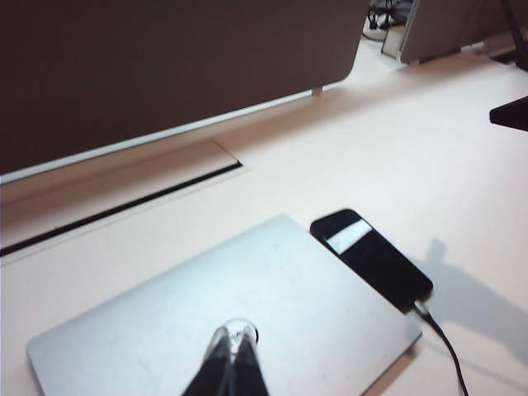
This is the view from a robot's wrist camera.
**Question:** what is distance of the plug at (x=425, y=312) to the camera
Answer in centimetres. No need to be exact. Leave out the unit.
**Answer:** 44

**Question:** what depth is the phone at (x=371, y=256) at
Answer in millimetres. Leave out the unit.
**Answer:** 484

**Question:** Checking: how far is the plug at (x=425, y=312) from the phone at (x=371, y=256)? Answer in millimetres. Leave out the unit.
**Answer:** 88

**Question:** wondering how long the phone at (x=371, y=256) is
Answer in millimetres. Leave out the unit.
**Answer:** 164

